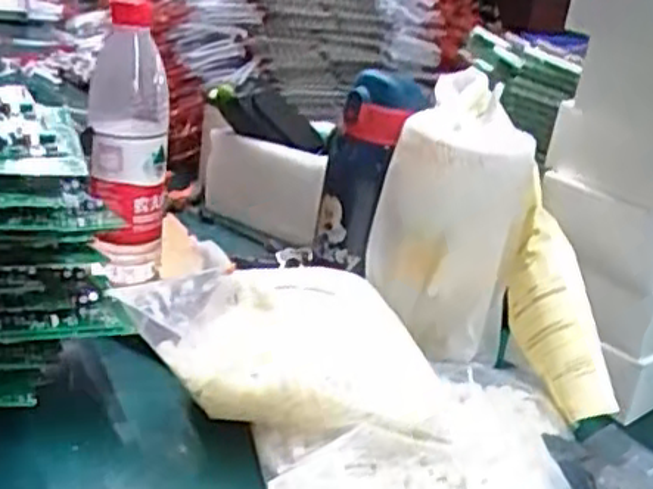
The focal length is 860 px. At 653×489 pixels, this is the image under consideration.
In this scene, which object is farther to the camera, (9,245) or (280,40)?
(280,40)

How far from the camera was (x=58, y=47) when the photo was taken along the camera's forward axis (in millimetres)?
2244

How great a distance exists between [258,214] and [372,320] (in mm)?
450

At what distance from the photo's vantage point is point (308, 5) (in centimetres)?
109.6

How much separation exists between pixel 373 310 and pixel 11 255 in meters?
0.23

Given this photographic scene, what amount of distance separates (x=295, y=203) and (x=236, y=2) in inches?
14.76

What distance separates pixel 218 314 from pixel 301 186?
0.38m

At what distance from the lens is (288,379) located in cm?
52.6

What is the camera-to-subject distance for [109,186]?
27.97 inches

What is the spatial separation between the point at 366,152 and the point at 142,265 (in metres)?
0.22

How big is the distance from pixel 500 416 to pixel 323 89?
69.0 centimetres

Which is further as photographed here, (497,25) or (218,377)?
(497,25)

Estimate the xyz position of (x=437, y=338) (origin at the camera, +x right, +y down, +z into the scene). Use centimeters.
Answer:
(8.6, 7.3, 67.1)

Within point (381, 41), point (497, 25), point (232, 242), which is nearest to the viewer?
point (232, 242)

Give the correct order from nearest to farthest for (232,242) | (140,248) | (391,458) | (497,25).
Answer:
(391,458) < (140,248) < (232,242) < (497,25)

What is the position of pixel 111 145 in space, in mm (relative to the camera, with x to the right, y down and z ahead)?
(-184, -85, 727)

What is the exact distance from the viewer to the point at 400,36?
3.719 ft

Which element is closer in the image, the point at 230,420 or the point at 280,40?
the point at 230,420

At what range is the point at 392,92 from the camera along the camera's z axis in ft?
2.45

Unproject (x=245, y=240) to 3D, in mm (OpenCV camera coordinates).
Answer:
(-85, -4, 898)

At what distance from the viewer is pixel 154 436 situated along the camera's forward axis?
0.55 m

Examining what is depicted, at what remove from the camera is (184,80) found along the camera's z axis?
126.5cm

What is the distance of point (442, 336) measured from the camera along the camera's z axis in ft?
2.19
